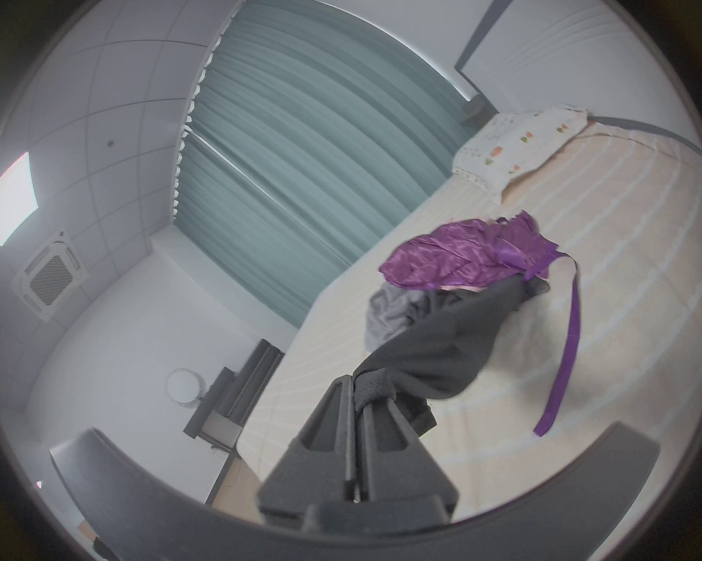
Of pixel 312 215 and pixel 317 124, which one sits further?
pixel 312 215

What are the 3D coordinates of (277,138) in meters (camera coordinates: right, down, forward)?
(-0.634, -1.227, 1.337)

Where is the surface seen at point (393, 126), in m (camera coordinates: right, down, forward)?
(0.312, -1.115, 1.119)

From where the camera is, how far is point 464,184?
74.8 centimetres

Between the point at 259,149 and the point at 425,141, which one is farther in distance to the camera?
the point at 259,149

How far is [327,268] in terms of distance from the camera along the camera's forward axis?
6.781 feet

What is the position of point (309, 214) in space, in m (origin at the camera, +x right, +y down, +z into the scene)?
(-0.386, -0.633, 1.721)

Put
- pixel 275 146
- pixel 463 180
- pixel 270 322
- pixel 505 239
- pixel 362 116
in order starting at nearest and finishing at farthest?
pixel 505 239 < pixel 463 180 < pixel 362 116 < pixel 275 146 < pixel 270 322

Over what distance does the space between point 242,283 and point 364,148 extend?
2483 mm

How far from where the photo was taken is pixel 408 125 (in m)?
1.088

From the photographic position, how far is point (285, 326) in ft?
9.323

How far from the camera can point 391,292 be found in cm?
47.0

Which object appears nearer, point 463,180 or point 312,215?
point 463,180

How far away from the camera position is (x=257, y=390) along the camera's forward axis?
2108 millimetres

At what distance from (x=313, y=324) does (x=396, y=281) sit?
924 mm

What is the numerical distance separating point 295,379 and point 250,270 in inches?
80.83

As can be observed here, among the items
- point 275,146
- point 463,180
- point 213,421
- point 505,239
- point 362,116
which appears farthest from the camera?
point 213,421

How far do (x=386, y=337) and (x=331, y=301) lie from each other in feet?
2.859

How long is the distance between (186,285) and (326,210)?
2.450 metres

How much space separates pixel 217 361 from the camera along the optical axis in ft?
7.287

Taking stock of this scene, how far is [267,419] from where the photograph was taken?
0.746 m

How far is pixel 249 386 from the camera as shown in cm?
208.3

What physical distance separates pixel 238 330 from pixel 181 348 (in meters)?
0.887
